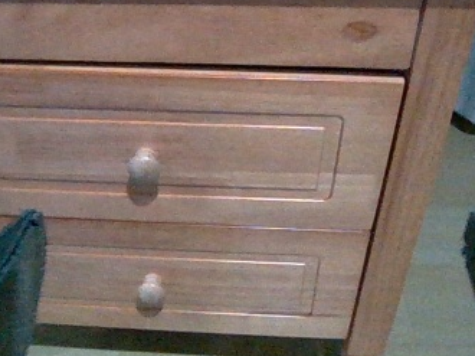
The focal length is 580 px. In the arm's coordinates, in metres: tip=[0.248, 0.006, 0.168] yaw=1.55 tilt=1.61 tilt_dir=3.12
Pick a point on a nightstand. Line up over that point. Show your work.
Nightstand: at (147, 41)
Spot straight below the gripper: below the image
Gap right in the image ≈ -0.051 m
Gap up in the image ≈ 0.295 m
Image right, in the arm's axes = (cos(yaw), sin(yaw)) = (cos(1.55), sin(1.55)) = (0.021, 1.000)
Image up, in the arm's axes = (-sin(yaw), cos(yaw)) = (-1.000, 0.021)
Move = gap right × image right + gap up × image up = -0.051 × (0.021, 1.000) + 0.295 × (-1.000, 0.021) = (-0.296, -0.045) m
New position = tip + move = (0.248, 0.006) + (-0.296, -0.045) = (-0.048, -0.039) m
Length of the move = √((-0.296)² + (-0.045)²) = 0.299 m
Lined up before the move (within 0.02 m)? 0.299 ≥ 0.02, so no
